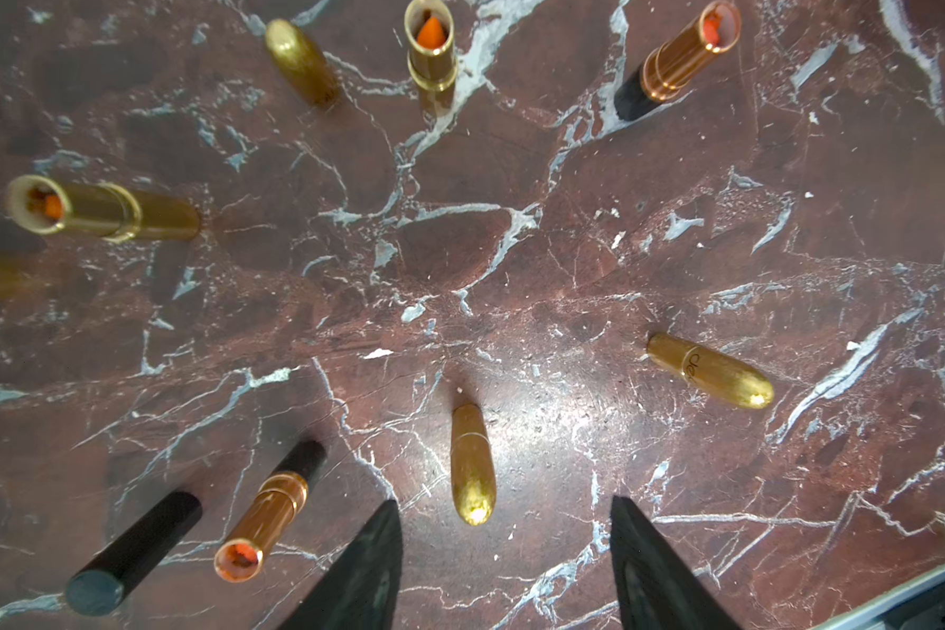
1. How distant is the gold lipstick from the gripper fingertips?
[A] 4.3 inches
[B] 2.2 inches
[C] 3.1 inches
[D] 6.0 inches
[B]
